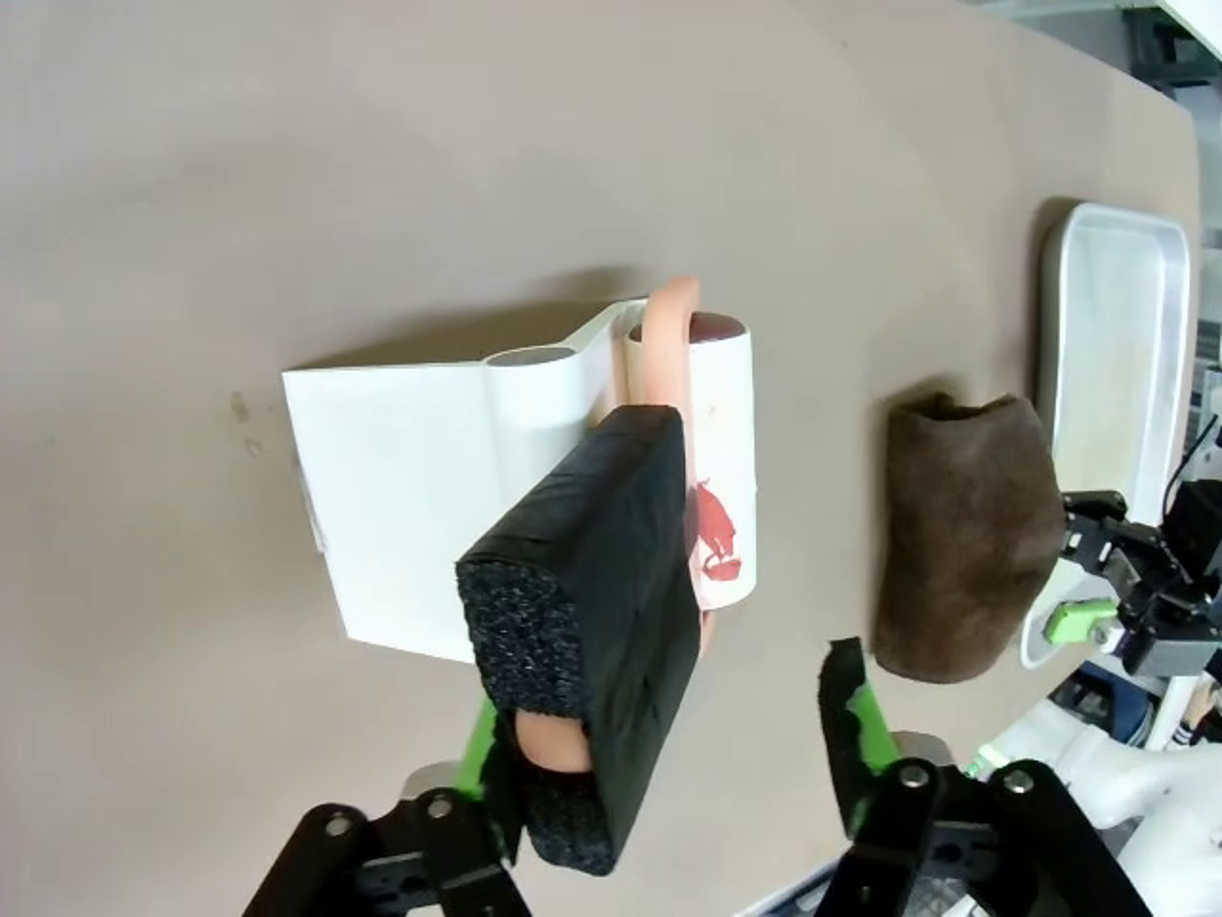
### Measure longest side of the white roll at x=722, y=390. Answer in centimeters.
about 10.5 cm

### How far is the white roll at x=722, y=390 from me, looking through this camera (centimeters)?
about 22.5 cm

